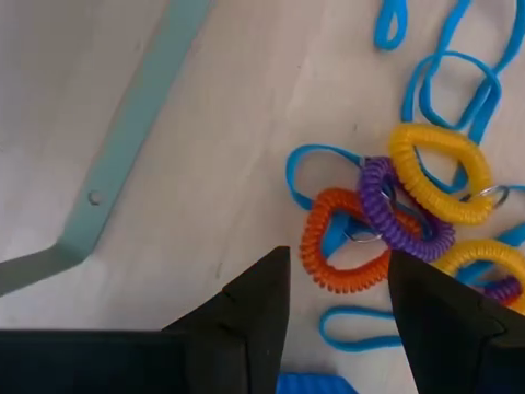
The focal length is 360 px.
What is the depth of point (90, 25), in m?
0.150
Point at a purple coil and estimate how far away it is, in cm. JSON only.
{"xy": [377, 175], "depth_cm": 15.6}
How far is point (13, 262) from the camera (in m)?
0.150
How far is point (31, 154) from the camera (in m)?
0.150
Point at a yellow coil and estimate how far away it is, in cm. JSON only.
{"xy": [423, 136], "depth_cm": 16.3}
